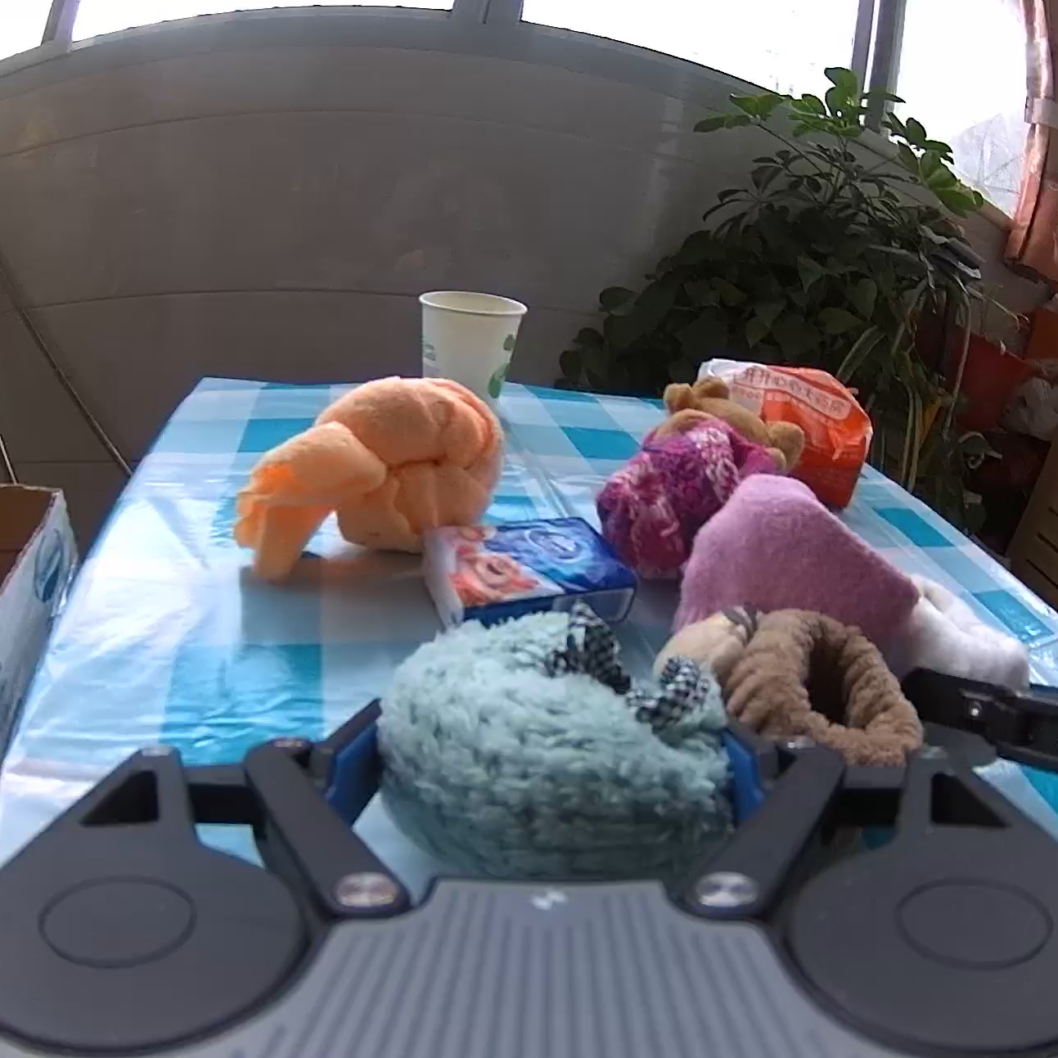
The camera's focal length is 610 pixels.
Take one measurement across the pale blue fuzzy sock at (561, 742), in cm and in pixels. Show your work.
Physical span ~ 6.6 cm
Edge pixels: (379, 744), (721, 741)
Span in the image = sqrt((721 - 379)**2 + (744 - 741)**2) = 342 px
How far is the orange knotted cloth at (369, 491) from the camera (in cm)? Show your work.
Physical span ~ 6.6 cm
Edge pixels: (350, 390), (381, 550)
Span in the image = sqrt((381 - 350)**2 + (550 - 390)**2) = 163 px
Distance from the camera = focal length * physical span / span in the image = 610 * 6.6 / 163 = 24.7 cm
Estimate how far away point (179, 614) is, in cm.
19.6
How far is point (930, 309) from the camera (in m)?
0.75
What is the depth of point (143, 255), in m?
0.69
